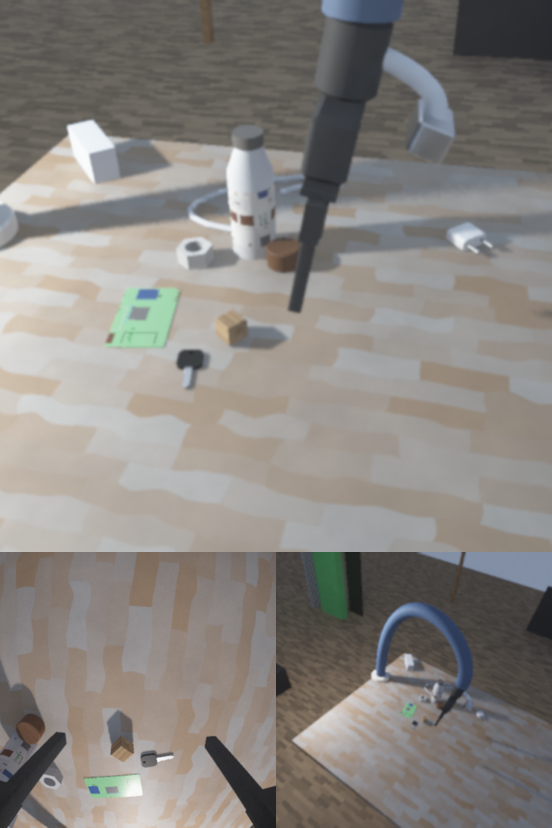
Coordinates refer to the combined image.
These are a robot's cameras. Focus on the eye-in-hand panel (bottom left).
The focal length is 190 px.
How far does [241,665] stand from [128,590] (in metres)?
0.159

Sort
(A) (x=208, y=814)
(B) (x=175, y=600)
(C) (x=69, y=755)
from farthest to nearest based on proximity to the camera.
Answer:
(A) (x=208, y=814), (C) (x=69, y=755), (B) (x=175, y=600)

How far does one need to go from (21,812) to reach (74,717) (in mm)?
316

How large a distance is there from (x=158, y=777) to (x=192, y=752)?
67 mm

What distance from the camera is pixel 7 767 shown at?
159 mm

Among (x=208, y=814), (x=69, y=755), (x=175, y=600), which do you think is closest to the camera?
(x=175, y=600)

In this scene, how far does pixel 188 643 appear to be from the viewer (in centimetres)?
19.3

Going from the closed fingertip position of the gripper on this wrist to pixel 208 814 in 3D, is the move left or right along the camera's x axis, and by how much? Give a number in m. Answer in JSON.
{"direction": "right", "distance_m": 0.154}

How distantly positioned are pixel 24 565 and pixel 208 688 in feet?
0.850

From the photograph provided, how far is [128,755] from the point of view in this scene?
217 mm

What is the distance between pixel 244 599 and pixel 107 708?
0.210m

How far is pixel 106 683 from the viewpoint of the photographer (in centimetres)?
20.4

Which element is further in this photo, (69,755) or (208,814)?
(208,814)

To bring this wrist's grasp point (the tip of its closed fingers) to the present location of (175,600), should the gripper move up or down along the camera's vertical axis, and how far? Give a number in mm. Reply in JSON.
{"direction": "up", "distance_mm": 130}

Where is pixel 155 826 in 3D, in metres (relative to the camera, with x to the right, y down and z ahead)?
(0.038, 0.294, 0.324)

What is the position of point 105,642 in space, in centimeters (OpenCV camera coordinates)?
(-3.4, -5.0, 18.8)

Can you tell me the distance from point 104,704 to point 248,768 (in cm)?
27.9

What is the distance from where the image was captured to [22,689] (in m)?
0.199

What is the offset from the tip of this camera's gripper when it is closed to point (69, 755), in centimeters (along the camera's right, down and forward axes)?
(-9.3, 5.4, 11.0)

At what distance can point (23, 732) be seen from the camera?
19.6 cm

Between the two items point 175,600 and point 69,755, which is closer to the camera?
point 175,600

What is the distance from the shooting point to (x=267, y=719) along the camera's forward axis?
0.240 meters

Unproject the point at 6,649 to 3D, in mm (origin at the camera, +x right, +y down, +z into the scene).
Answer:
(-157, -48, 180)

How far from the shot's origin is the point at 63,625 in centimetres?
17.8

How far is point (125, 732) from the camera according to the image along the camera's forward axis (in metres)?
0.228
